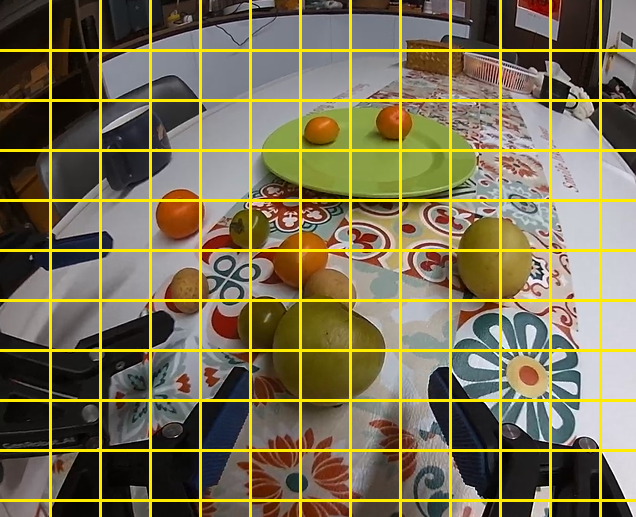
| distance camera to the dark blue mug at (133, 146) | 290 mm |
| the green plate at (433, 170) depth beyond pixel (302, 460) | 142 mm |
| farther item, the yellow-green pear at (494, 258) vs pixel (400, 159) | Pixel (400, 159) |
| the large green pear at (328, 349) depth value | 108 mm |
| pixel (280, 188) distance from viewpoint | 267 mm |
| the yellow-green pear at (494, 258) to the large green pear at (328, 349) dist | 101 mm |
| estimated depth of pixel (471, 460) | 60 mm |
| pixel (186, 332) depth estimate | 168 mm |
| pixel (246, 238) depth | 198 mm |
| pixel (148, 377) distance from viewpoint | 147 mm |
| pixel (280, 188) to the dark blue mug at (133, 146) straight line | 203 mm |
